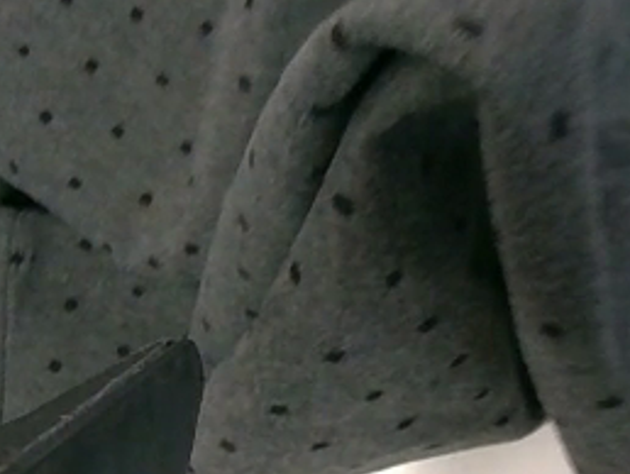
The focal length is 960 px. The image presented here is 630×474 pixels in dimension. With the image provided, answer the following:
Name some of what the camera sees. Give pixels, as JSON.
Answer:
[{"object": "skirt", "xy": [423, 130]}]

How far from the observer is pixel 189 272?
0.31 metres

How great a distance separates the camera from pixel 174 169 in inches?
11.91

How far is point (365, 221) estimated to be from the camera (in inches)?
7.73

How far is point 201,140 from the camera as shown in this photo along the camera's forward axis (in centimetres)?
29.2

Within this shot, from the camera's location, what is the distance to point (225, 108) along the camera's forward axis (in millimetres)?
273

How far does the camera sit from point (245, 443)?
0.23 metres

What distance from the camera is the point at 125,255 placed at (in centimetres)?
31.5

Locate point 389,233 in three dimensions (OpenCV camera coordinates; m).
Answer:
(0.016, -0.001, 0.198)

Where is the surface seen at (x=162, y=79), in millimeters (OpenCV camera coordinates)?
(-45, -48, 304)

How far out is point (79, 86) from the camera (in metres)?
0.31
